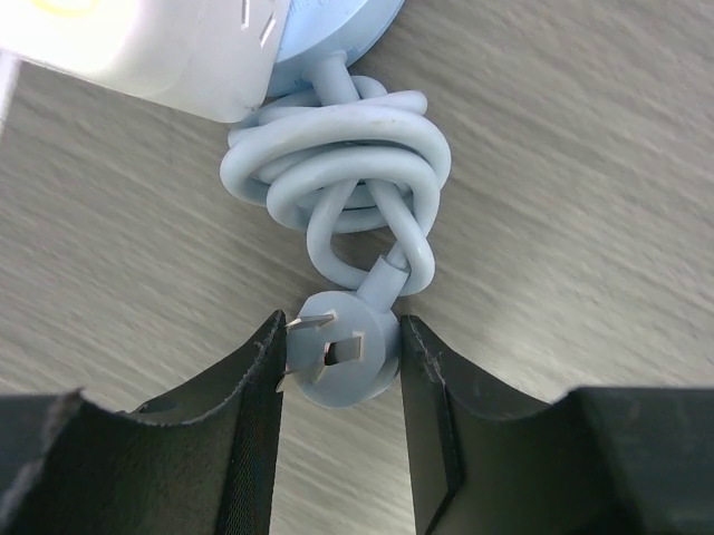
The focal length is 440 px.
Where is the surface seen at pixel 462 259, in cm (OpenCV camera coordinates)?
(3.5, -0.4, 14.5)

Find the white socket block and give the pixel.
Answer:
[134, 56]

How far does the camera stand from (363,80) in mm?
123

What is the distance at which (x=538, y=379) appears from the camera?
15.2 cm

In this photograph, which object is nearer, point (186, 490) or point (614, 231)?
point (186, 490)

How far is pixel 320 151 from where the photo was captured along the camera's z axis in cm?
11.0

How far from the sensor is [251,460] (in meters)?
0.09

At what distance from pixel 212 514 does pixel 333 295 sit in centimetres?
7.2

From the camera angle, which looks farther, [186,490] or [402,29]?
[402,29]

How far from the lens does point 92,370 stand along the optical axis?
6.60 inches

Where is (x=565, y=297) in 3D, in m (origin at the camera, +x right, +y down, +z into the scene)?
(0.069, 0.009, 0.145)

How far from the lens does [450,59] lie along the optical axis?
0.434 feet

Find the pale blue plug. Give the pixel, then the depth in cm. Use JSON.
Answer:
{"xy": [348, 362], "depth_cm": 12.9}

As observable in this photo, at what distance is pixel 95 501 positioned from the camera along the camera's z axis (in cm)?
4.1

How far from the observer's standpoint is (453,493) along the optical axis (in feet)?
0.26

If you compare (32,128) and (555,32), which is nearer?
(555,32)

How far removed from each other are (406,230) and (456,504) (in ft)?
0.23

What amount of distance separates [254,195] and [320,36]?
0.04 meters
